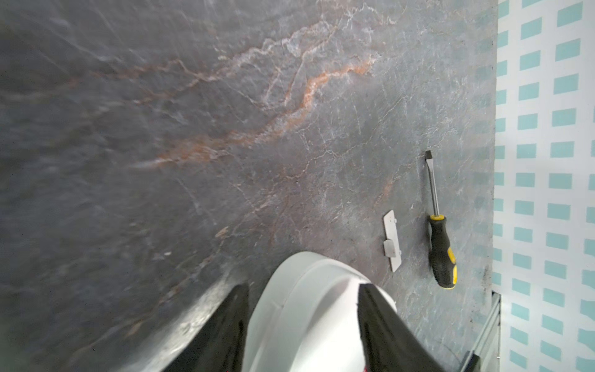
The black-and-yellow screwdriver at <439, 245> is more remote from the camera than the small white cover at <393, 237> by 4 cm.
Along the camera's viewing axis, the spot at pixel <404, 273> is 22 cm out.
Comparing the spot at pixel <465, 69> with the spot at pixel <280, 314>, the nearer to the camera is the spot at pixel <280, 314>.
The z-distance from the camera to the spot at pixel <172, 311> is 9 cm.
The picture puts the spot at pixel <425, 193> at a depth of 24 cm.
The estimated depth of the spot at pixel <448, 64> from the camera is 27 cm.
The spot at pixel <483, 204> is at a depth of 40 cm.
